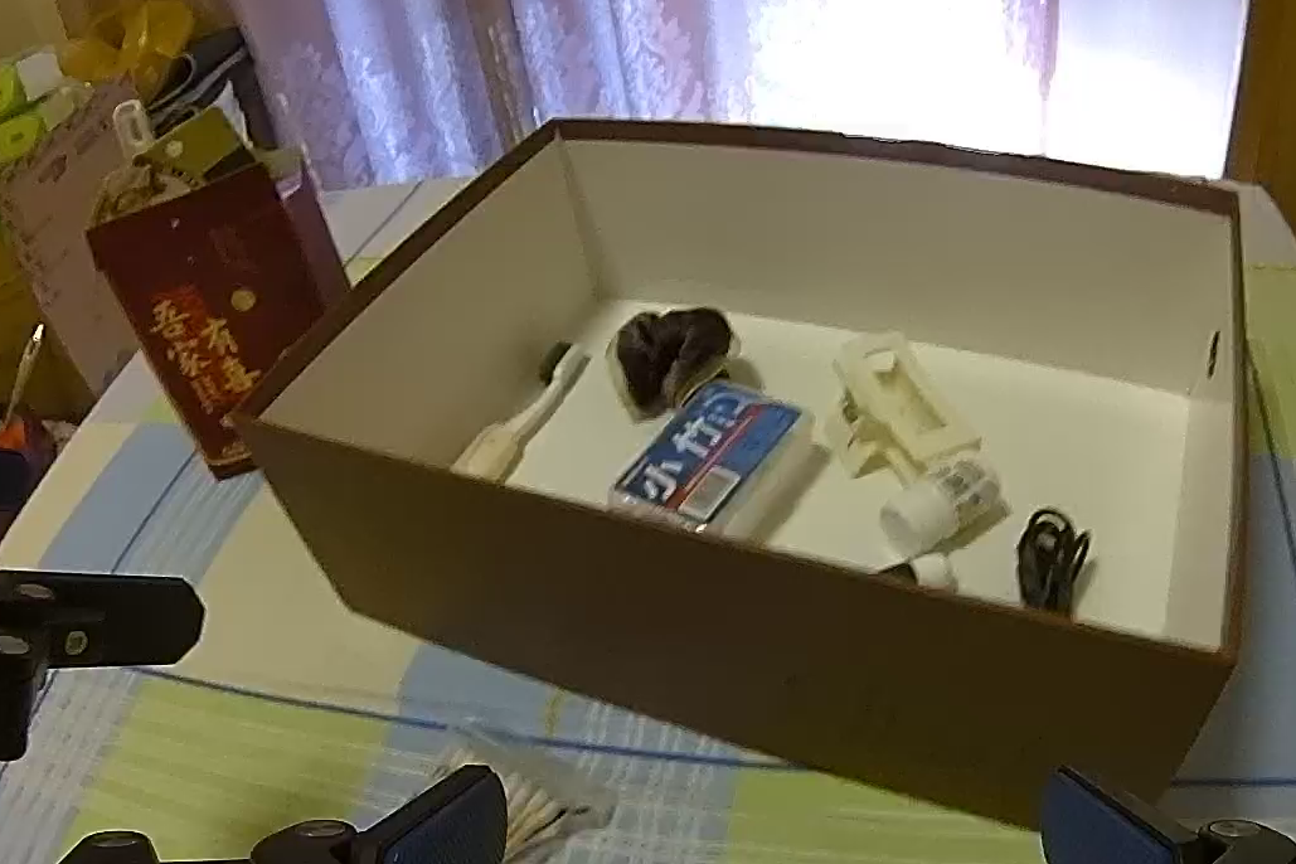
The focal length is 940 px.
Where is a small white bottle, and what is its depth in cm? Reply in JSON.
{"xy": [959, 488], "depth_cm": 37.1}
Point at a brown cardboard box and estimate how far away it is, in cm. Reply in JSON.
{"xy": [1071, 305], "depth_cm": 41.7}
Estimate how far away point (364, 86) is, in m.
1.384
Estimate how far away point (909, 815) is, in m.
0.311
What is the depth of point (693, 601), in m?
0.268
